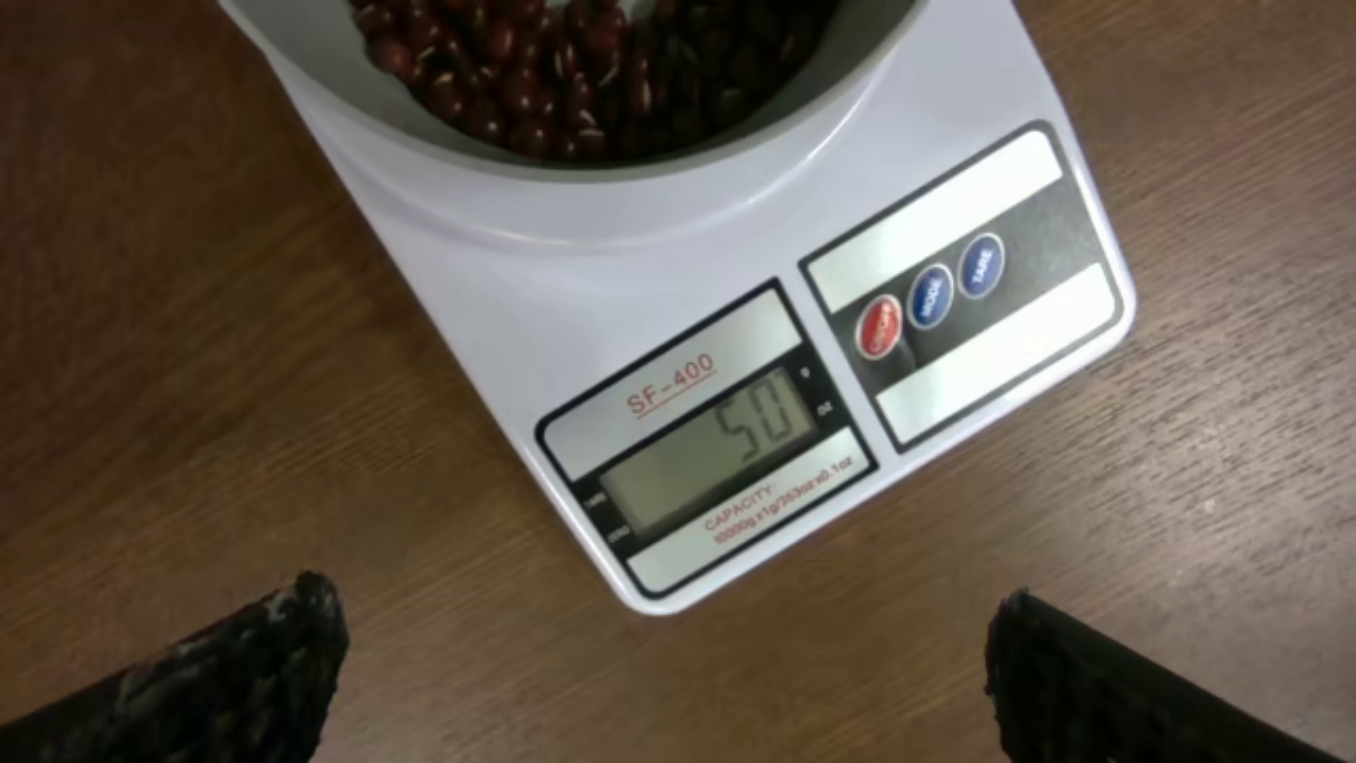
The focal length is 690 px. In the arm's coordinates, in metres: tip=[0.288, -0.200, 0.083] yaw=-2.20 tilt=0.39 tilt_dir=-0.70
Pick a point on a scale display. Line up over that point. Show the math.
Scale display: at (751, 427)
Going straight down, the gripper lands at: (665, 500)
Gap right in the picture: about 0.021 m
Gap up in the picture: about 0.019 m
Picture right, in the arm's axes = (cos(yaw), sin(yaw)) = (cos(-2.20), sin(-2.20)) = (-0.589, -0.808)
Picture up, in the arm's axes = (-sin(yaw), cos(yaw)) = (0.808, -0.589)
Move = gap right * picture right + gap up * picture up = 0.021 * (-0.589, -0.808) + 0.019 * (0.808, -0.589) = (0.003, -0.028) m
New position = tip + move = (0.288, -0.200) + (0.003, -0.028) = (0.291, -0.228) m
Distance to move = sqrt(0.003^2 + (-0.028)^2) = 0.028 m
Lined up before the move (within 0.02 m)? 0.028 >= 0.02, so no
